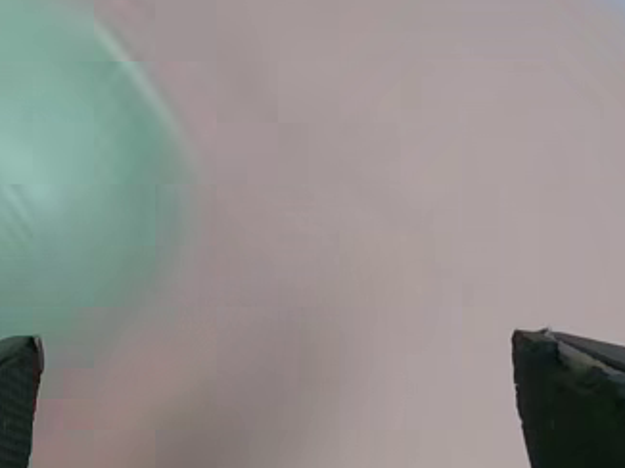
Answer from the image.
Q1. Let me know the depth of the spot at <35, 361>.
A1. 9.9cm

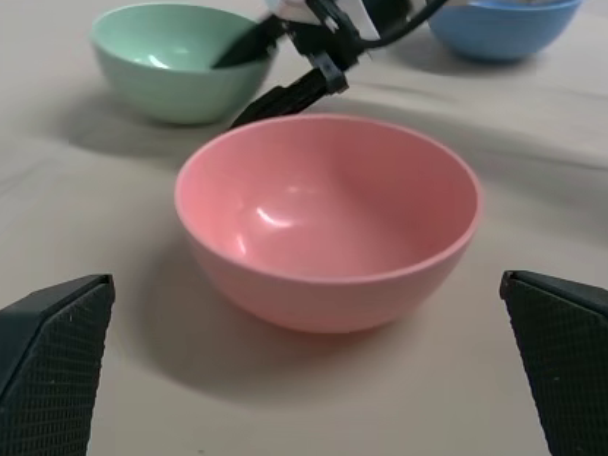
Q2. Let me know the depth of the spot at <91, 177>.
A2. 36.3cm

